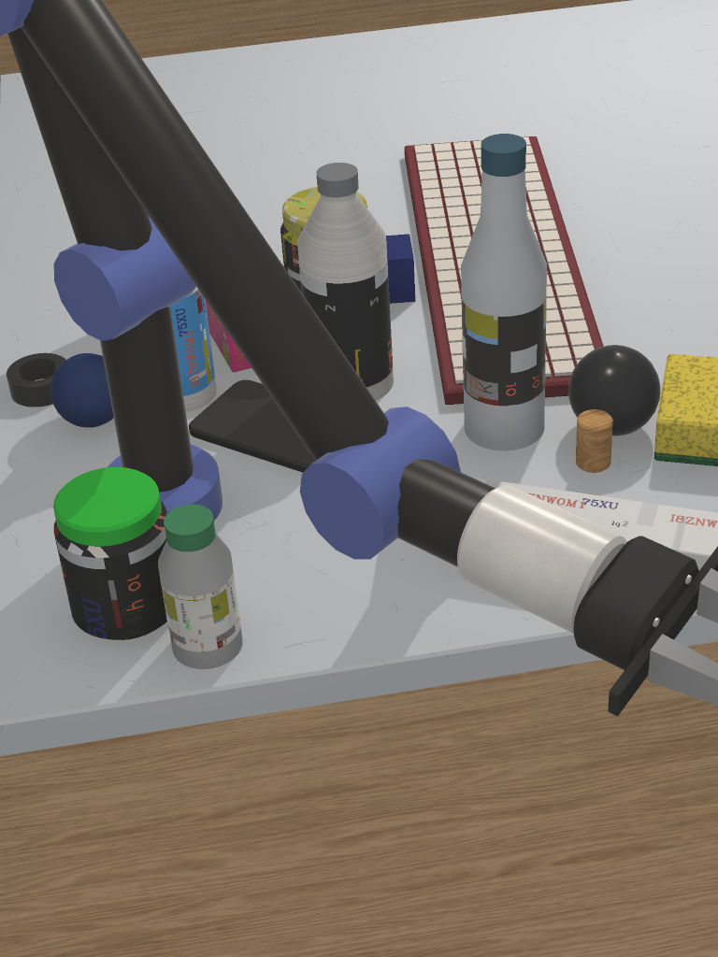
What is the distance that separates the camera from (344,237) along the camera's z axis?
1171 millimetres

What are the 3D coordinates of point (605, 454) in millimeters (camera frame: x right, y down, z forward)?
(176, -17, 1155)

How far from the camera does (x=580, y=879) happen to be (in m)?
1.741

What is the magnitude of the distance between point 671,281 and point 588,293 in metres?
0.073

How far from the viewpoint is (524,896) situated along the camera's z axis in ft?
5.666

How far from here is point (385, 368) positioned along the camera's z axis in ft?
4.087

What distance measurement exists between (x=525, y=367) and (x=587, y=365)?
4.9 centimetres

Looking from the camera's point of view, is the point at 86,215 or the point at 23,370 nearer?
the point at 86,215

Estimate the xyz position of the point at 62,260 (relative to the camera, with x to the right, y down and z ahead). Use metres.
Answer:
(-0.187, -0.137, 1.019)

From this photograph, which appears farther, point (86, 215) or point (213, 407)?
point (213, 407)

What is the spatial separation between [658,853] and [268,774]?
17.86 inches

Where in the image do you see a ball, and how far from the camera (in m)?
(82,391), 1.207 m

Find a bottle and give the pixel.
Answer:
(199,590)

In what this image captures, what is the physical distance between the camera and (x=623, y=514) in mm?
1067

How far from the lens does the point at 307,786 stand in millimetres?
1870

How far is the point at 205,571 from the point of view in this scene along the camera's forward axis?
980 mm

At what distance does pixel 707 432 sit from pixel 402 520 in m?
0.339

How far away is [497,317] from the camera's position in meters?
1.123

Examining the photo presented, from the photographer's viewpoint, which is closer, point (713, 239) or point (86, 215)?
point (86, 215)
